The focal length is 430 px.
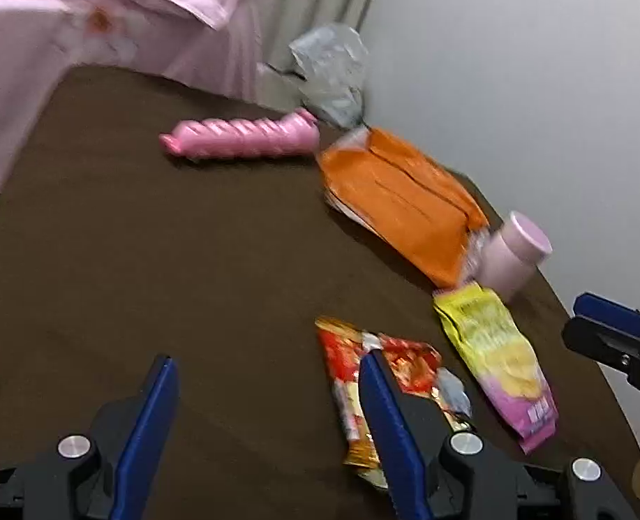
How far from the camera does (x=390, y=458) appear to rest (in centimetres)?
8.6

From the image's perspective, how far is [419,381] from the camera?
20.4 centimetres

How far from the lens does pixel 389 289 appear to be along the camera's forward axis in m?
0.30

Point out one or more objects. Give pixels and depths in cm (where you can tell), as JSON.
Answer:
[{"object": "brown table", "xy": [201, 269], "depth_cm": 23.1}, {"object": "red snack wrapper", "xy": [354, 374]}]

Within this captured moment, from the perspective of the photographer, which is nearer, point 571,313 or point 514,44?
point 571,313

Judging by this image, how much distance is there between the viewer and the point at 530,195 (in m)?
0.95

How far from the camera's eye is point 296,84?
2.04 m

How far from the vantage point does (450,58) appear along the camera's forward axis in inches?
51.08

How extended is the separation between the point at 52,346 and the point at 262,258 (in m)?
0.14

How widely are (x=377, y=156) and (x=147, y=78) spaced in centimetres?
23.5

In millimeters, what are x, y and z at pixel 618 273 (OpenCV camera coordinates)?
(590, 25, 693)

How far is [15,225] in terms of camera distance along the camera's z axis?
0.19 meters

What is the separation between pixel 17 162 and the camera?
22.0cm

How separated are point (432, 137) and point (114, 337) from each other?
4.500 feet

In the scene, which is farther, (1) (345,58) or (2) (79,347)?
(1) (345,58)

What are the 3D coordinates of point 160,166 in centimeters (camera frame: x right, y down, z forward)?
(-11.1, -6.6, 28.2)

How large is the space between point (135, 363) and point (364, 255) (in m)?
0.19
